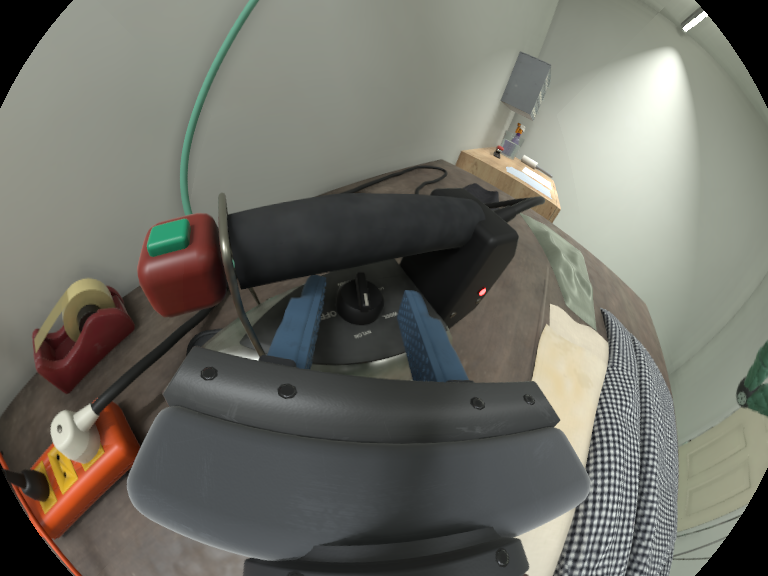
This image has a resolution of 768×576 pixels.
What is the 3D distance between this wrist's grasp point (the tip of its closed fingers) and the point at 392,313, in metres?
0.029

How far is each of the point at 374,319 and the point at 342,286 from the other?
0.029 meters

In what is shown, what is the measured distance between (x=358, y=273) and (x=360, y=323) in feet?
0.104

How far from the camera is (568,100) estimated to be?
1.077 metres

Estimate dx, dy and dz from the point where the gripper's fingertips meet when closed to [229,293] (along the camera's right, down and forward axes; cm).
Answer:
(-14.2, 0.0, 7.1)

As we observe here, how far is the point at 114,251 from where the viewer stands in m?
0.150

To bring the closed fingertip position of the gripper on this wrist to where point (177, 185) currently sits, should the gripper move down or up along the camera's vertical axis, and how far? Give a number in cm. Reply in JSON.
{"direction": "up", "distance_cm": 11.0}

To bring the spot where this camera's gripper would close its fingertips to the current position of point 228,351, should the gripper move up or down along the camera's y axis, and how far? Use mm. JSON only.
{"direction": "down", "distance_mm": 31}

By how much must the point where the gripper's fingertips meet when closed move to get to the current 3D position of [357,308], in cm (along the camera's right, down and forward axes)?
(-0.3, 0.6, -0.1)

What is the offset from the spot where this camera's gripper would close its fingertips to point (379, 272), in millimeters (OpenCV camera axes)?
(9, -18, 45)

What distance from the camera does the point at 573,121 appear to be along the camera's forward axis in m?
1.143

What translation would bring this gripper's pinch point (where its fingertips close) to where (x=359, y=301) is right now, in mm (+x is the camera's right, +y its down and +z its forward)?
(-2, 2, -1)

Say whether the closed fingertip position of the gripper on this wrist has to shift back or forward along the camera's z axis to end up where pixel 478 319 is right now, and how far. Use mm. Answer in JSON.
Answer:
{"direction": "forward", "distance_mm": 133}

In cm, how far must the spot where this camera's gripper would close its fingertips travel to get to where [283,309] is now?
5.1

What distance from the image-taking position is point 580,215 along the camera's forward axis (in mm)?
1458

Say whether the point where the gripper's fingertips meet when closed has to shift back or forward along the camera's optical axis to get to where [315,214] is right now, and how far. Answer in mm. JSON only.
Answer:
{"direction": "back", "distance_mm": 61}

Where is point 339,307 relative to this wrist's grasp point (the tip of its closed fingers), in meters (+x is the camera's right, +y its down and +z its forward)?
(-0.015, 0.006, 0.003)

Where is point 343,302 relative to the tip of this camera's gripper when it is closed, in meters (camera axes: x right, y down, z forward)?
(-0.012, 0.003, 0.001)

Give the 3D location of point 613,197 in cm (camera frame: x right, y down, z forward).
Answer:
(164.9, -65.0, 122.6)

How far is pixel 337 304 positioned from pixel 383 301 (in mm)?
29
